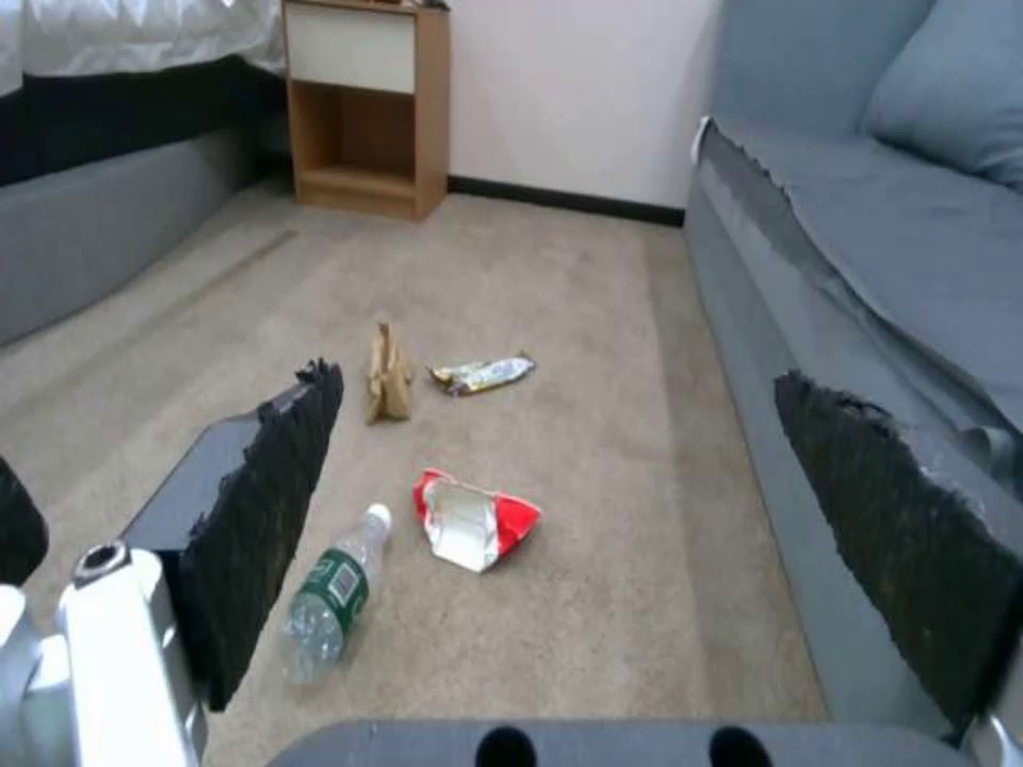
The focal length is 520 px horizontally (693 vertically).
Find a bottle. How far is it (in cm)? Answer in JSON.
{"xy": [328, 603], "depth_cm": 48.9}
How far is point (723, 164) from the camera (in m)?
1.128
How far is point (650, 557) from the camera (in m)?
0.656
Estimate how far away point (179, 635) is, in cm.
6.3
